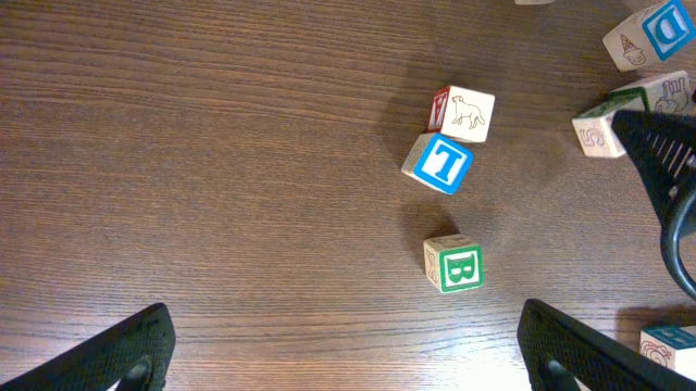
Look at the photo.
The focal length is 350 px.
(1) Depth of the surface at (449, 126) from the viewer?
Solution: From where the picture was taken, the surface at (449, 126) is about 22.0 cm away.
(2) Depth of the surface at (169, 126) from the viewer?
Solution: From where the picture was taken, the surface at (169, 126) is about 23.1 cm away.
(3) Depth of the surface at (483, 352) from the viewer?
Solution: From where the picture was taken, the surface at (483, 352) is about 27.8 cm away.
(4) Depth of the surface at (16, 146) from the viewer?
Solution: From where the picture was taken, the surface at (16, 146) is about 22.3 cm away.
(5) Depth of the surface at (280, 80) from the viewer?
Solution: From where the picture was taken, the surface at (280, 80) is about 23.5 cm away.
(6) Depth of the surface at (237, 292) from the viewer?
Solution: From where the picture was taken, the surface at (237, 292) is about 25.0 cm away.
